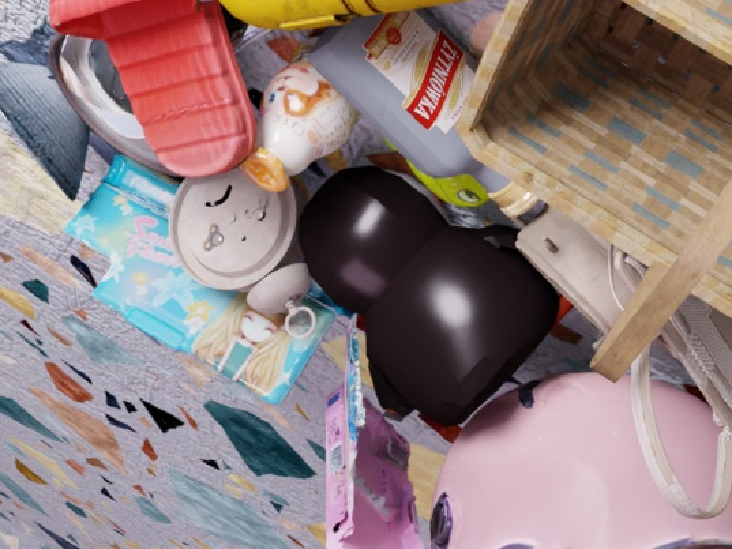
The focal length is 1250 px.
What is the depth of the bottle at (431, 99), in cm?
75.2
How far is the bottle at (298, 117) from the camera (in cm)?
80.2
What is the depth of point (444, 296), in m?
0.784
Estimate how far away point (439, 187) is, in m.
0.798
